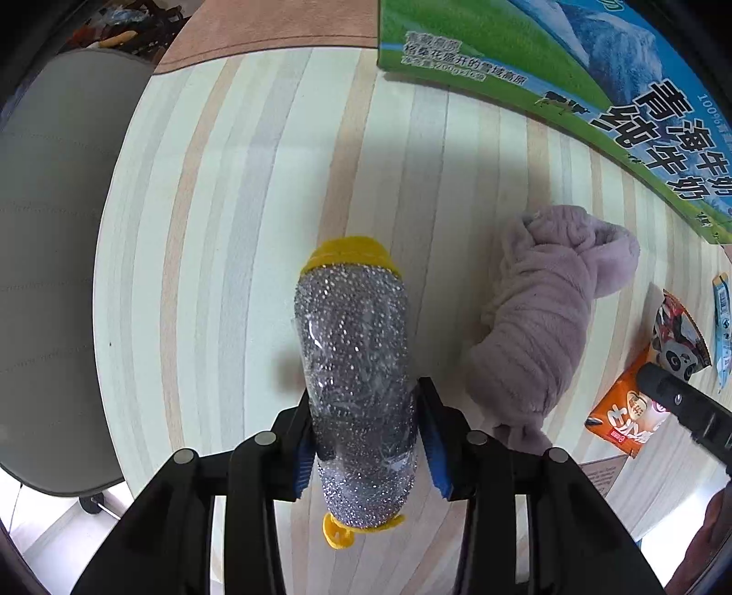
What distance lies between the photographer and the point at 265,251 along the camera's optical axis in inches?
4.81

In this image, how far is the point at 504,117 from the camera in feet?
0.37

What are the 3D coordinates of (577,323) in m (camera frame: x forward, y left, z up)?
(0.085, -0.079, -0.005)

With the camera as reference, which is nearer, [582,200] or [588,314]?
[588,314]

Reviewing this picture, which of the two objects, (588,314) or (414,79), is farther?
(414,79)

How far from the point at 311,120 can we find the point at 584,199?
157 mm

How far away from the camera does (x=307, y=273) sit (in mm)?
89

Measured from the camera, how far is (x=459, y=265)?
123mm

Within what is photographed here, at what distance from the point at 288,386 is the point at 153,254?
0.350 ft

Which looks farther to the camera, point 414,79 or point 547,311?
point 414,79

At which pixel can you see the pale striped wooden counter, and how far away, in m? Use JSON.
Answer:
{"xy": [220, 238], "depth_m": 0.121}

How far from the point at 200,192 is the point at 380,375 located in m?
0.13

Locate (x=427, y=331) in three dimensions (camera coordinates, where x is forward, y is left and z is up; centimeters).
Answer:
(12.7, -2.7, -0.9)

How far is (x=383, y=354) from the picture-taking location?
8.6 cm

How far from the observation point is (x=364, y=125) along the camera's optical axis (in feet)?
0.38

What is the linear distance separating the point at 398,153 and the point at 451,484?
0.431 feet

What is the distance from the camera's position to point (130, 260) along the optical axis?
121 millimetres

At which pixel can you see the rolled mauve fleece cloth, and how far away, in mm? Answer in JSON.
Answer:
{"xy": [545, 321], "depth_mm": 88}

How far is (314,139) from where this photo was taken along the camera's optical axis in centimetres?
11.6
